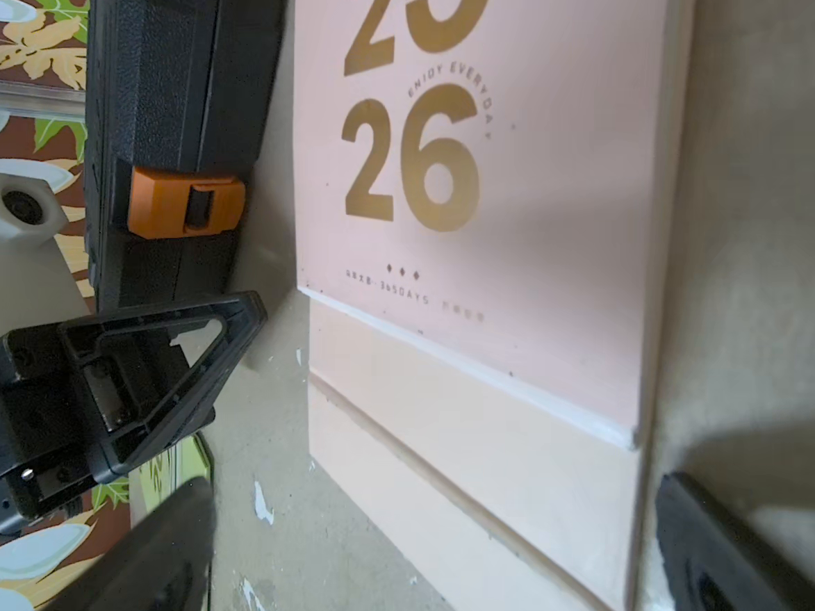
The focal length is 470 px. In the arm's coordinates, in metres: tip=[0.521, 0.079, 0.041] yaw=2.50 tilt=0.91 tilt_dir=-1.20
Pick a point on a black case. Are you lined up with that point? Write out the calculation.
Black case: pixel (176, 35)
Where the gripper would land if it went straight down: (543, 445)
Offset right in the image ≈ -0.161 m
Offset up in the image ≈ 0.128 m
Image right, in the arm's axes = (cos(yaw), sin(yaw)) = (cos(2.50), sin(2.50)) = (-0.801, 0.598)
Image up, in the arm's axes = (-sin(yaw), cos(yaw)) = (-0.598, -0.801)
Move = offset right · image right + offset up · image up = -0.161 · (-0.801, 0.598) + 0.128 · (-0.598, -0.801) = (0.052, -0.199) m
New position = tip + move = (0.521, 0.079) + (0.052, -0.199) = (0.573, -0.120) m
Length of the move = √(0.052² + (-0.199)²) = 0.206 m
Lined up (within 0.02 m)? 0.206 ≥ 0.02, so no
